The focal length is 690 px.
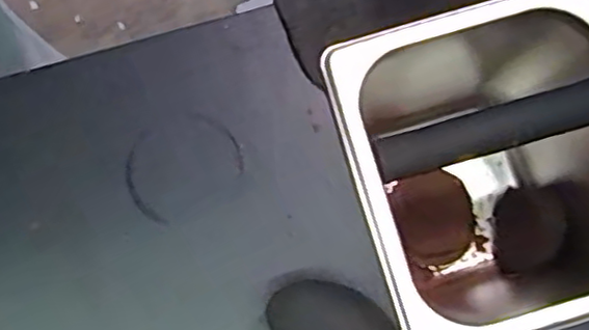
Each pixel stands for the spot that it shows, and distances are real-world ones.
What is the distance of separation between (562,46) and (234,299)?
0.234m

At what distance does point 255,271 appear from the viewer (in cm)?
36.2

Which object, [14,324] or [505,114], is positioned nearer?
[14,324]

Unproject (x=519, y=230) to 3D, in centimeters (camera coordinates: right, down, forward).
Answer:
(15.7, 4.6, 48.8)

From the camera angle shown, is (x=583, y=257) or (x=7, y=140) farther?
(x=583, y=257)

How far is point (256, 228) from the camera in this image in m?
0.367

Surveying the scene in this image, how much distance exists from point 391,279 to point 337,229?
3.8 cm

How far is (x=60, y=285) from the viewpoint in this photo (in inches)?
14.08

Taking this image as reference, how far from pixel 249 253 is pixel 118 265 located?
69 mm

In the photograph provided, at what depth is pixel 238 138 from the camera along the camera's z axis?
37.4cm

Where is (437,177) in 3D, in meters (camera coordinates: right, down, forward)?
(0.100, 0.009, 0.486)

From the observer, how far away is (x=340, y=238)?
0.363 meters

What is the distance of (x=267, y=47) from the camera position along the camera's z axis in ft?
1.256

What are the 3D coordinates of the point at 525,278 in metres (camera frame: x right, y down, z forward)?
(0.153, 0.076, 0.464)

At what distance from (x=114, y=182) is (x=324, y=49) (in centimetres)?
13.4

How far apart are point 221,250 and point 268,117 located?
7.6 centimetres

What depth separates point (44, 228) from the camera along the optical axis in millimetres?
364

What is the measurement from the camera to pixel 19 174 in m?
0.367

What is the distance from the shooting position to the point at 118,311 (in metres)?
0.357

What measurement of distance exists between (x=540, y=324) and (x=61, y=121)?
27.0 cm
